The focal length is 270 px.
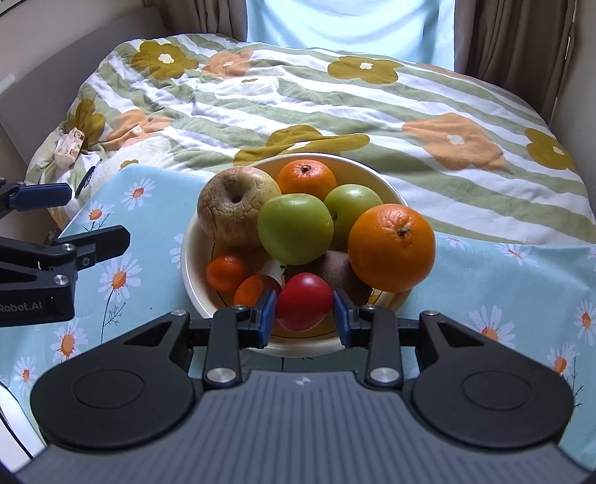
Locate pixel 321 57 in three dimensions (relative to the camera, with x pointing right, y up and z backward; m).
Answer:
(0.079, 0.681, -0.950)

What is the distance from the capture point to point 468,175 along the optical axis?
0.545 metres

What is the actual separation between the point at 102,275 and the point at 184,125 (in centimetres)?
67.7

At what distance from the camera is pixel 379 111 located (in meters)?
0.716

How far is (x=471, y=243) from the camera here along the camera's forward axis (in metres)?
0.250

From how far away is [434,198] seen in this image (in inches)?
20.37

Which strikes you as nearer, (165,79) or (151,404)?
(151,404)

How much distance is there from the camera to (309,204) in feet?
0.607

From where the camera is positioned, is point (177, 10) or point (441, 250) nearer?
point (441, 250)

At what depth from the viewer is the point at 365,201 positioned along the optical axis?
0.216 meters

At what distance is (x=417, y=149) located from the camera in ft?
1.901

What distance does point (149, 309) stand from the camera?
0.228m

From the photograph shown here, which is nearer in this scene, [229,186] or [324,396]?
[324,396]

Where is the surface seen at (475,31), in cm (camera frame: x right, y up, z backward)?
(78.8, 89.8, -82.6)

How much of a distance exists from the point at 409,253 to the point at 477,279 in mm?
121

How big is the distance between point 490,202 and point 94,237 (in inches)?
25.20

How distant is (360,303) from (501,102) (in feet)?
3.426

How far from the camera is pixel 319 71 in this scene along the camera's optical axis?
2.908 ft

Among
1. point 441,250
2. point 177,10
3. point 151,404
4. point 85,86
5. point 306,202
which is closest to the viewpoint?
point 151,404

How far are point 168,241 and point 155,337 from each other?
21.8 centimetres

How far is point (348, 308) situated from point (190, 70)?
1.246 meters

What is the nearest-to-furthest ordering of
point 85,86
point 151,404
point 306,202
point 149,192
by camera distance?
point 151,404, point 306,202, point 149,192, point 85,86

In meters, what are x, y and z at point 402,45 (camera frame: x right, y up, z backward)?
(0.512, 0.931, -1.122)
